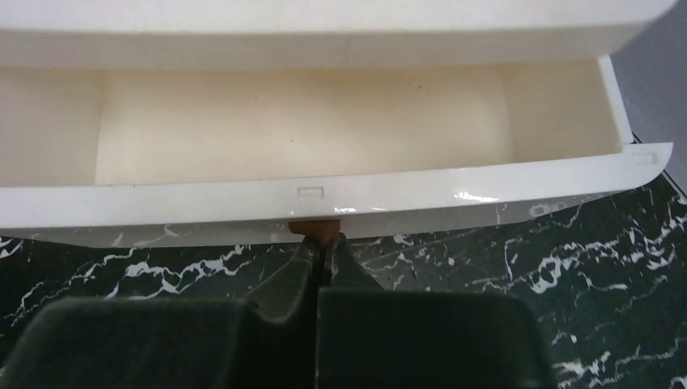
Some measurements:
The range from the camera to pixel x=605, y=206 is 14.4 inches.
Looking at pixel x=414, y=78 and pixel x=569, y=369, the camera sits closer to pixel x=414, y=78.
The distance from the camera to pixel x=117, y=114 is 7.8 inches.
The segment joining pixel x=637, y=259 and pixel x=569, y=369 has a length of 5.3 inches.
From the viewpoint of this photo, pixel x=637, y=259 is 14.0 inches away.
